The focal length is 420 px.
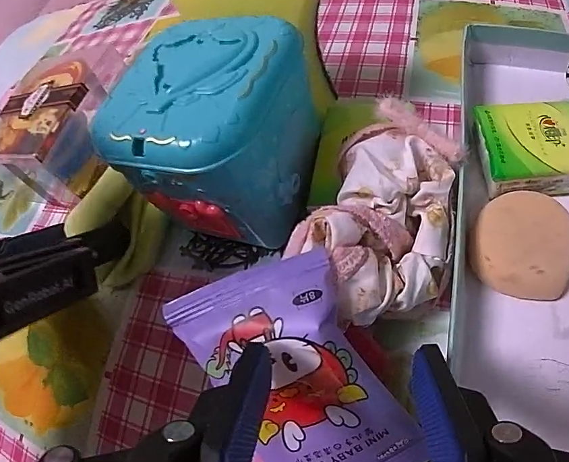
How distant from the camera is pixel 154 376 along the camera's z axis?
191 millimetres

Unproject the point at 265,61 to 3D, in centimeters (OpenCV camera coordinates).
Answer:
(-0.8, -6.2, 14.5)

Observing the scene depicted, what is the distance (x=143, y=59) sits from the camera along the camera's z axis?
0.541 feet

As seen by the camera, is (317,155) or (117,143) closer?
(117,143)

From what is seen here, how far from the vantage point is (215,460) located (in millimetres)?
73

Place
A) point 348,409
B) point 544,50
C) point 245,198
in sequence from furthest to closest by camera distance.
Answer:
point 544,50 → point 245,198 → point 348,409

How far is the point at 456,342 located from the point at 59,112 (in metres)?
0.247

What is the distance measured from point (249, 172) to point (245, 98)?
2.7cm

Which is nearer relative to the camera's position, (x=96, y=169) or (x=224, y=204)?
(x=224, y=204)

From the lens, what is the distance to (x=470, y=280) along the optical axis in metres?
0.165

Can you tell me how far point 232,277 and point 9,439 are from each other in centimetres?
20.1

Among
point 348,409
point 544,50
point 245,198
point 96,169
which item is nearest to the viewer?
point 348,409

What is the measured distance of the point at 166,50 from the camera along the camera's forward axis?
164mm

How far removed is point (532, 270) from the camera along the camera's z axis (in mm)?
145

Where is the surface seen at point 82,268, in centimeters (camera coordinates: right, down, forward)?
(-8.2, 1.4, 15.4)

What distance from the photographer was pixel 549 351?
141mm

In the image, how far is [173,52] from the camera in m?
0.162

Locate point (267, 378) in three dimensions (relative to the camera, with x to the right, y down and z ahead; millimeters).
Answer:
(-6, 43, 116)

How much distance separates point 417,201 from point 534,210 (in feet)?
0.180

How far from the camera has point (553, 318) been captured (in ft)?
0.480

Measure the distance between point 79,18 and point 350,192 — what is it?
0.480 metres

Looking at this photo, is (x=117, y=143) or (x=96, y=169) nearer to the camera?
(x=117, y=143)

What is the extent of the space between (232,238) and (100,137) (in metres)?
0.081
